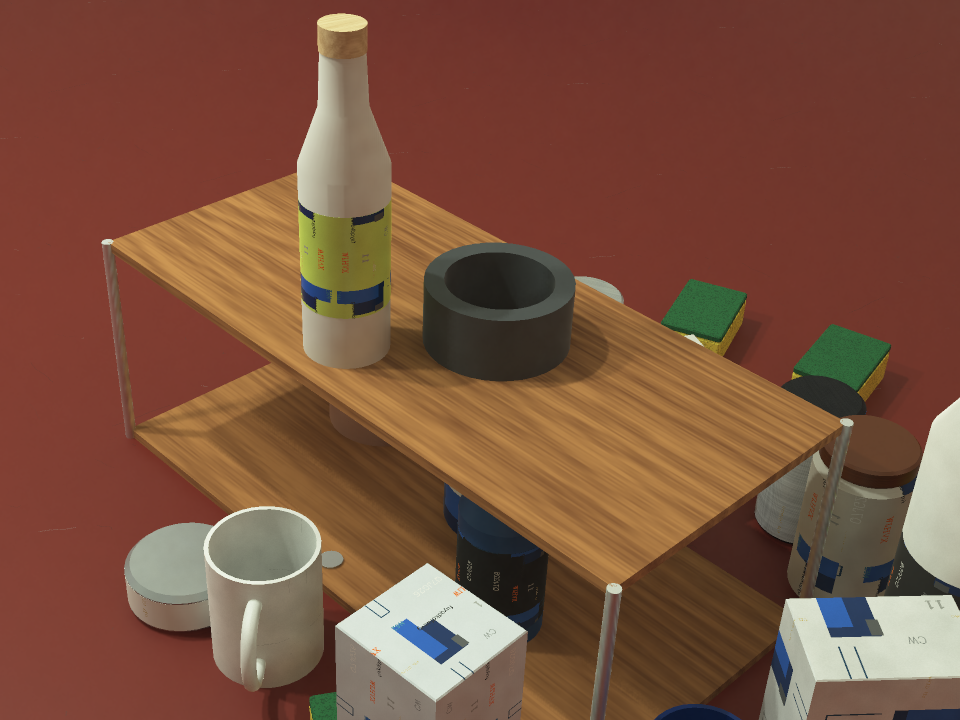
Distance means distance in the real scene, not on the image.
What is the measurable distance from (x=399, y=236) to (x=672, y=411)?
29.1cm

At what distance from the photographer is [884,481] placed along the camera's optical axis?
95.7 cm

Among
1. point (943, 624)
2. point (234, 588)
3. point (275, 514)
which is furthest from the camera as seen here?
point (275, 514)

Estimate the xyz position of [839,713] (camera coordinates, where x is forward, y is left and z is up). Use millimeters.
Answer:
(776, -199, -196)

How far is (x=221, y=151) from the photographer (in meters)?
1.624

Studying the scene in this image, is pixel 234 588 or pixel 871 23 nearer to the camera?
pixel 234 588

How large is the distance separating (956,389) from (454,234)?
0.506m

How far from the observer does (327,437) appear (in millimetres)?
1172

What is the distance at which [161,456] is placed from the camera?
1148 millimetres

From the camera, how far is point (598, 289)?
114.5cm

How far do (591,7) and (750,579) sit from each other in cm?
122.0

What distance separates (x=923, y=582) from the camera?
2.796 feet

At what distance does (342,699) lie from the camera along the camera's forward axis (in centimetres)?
74.4

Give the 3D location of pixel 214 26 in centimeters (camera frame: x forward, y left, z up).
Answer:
(194.5, 36.8, 46.2)

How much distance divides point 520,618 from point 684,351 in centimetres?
21.7

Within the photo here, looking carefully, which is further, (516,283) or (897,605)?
(516,283)

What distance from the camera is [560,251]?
57.64 inches
